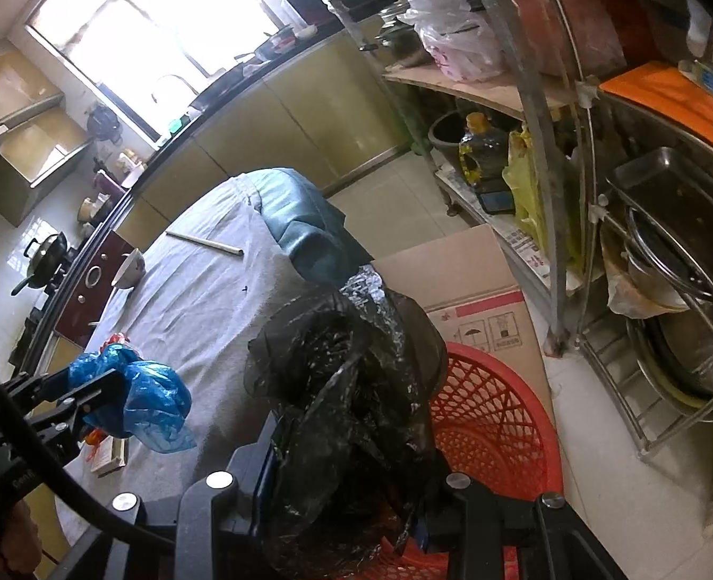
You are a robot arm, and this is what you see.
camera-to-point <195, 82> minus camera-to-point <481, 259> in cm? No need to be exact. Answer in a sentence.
Point <195, 82> is more remote from the camera than point <481, 259> by 112 centimeters.

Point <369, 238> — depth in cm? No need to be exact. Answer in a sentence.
The depth of point <369, 238> is 131 centimeters.

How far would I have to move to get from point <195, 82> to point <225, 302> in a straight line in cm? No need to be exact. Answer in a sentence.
Between point <195, 82> and point <225, 302>, the distance is 199 centimeters.

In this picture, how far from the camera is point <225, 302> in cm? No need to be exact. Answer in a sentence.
The picture puts point <225, 302> at a depth of 37 centimeters.

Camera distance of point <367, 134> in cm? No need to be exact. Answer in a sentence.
Point <367, 134> sits 149 centimeters from the camera.

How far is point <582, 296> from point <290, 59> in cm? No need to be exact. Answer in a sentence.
In the real scene, point <582, 296> and point <290, 59> are separated by 142 centimeters, point to point.

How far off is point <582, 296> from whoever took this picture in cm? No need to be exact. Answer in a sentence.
The range from the camera to point <582, 296> is 54 centimeters.

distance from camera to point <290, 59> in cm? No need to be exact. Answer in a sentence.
The distance from the camera to point <290, 59> is 118 centimeters.

